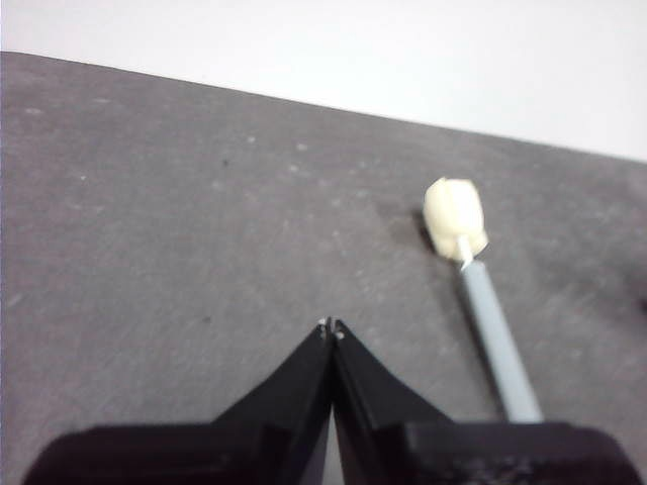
The camera depth at the surface at (311, 255) is thirty-nine centimetres.
Between the surface at (303, 321) and the cup brush at (475, 279), the lens is nearest to the surface at (303, 321).
The distance separating the cup brush at (475, 279) and the surface at (303, 321) is roughly fifteen centimetres.
The surface at (447, 28) and the surface at (311, 255) are fifty-one centimetres apart.
The surface at (106, 192) lies at roughly forty centimetres from the camera.
The surface at (624, 372) sits thirty-five centimetres from the camera.
Measured from the camera, the surface at (447, 28) is seventy-two centimetres away.
The surface at (62, 366) appears at a camera distance of twenty-five centimetres.
